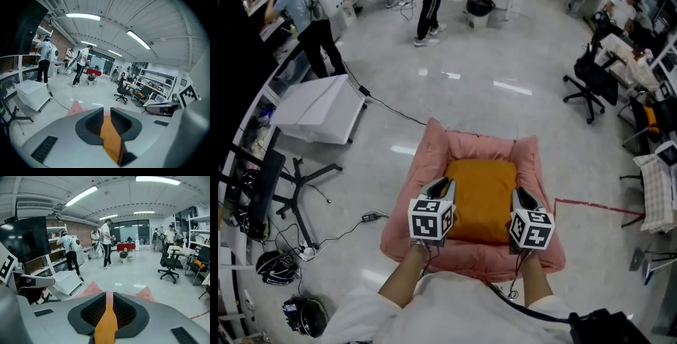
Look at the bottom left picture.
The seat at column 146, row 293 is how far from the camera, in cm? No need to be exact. 37 centimeters.
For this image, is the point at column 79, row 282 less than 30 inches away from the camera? No.
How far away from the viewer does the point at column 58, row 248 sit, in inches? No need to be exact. 92 inches.
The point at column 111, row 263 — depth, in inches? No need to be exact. 103 inches.
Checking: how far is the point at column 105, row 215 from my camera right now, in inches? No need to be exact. 144 inches.
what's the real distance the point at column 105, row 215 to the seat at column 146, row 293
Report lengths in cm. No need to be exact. 468 centimeters.
